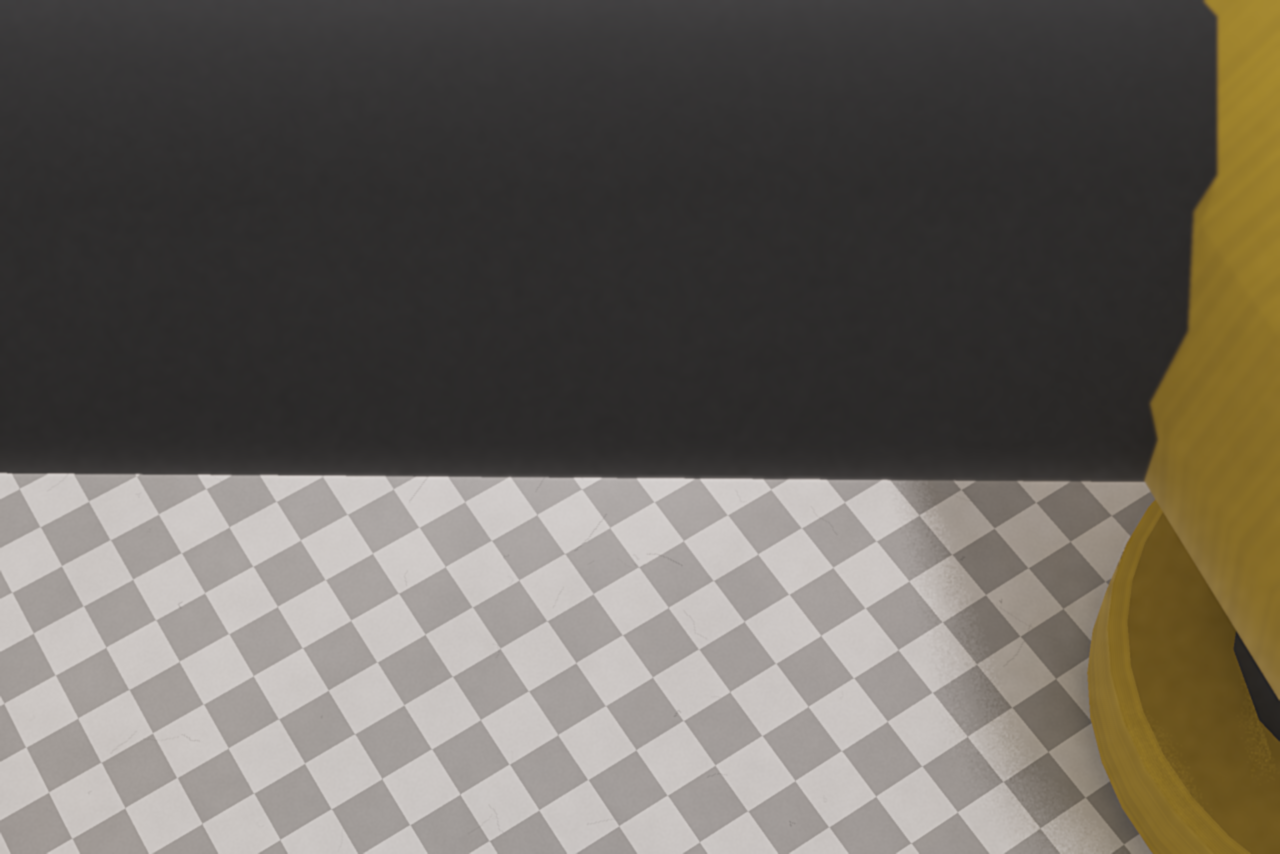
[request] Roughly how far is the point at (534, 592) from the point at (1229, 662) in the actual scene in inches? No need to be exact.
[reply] 7
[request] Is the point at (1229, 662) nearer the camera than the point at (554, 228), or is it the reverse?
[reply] point at (554, 228)
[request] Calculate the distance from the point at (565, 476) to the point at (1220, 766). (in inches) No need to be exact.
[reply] 9
